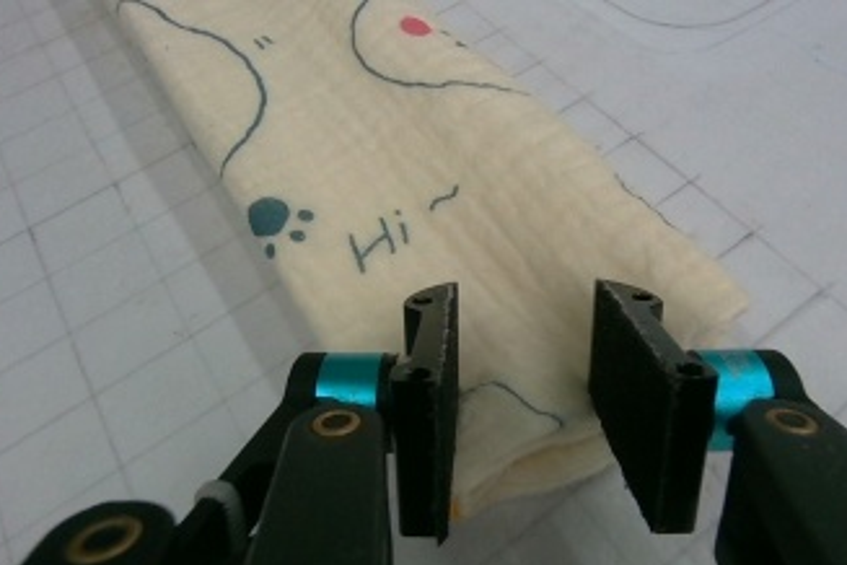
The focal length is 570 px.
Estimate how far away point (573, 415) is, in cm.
9.3
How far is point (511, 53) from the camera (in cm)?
16.5
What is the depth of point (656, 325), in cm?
7.8
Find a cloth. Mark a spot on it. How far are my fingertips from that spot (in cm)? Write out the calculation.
Where the fingertips would meet: pixel (512, 343), depth ≈ 11.2 cm
Cloth: pixel (413, 182), depth ≈ 12.9 cm
Ahead = object depth - fingertip depth = 12.9 - 11.2 = 1.7 cm
Right of the fingertips ≈ -2.1 cm
Down from the fingertips ≈ -3.6 cm
Straight-line distance = sqrt(ahead^2 + right^2 + down^2) = sqrt(1.7^2 + (-2.1)^2 + (-3.6)^2) = 4.5 cm
